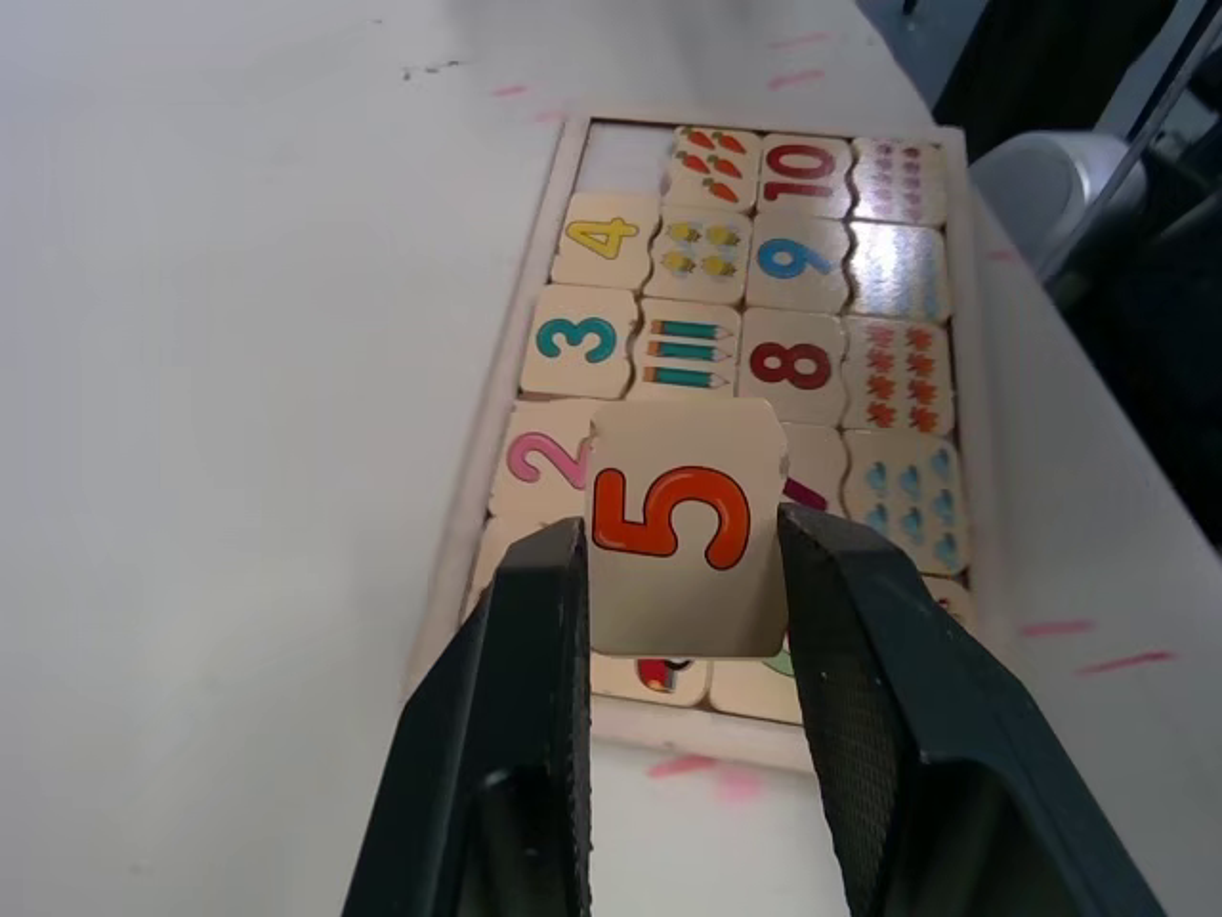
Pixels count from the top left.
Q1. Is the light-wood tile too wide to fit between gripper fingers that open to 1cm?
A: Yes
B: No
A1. A

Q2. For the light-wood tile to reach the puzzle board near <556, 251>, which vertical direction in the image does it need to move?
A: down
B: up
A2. B

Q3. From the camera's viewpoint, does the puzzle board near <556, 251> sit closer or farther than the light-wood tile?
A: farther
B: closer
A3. A

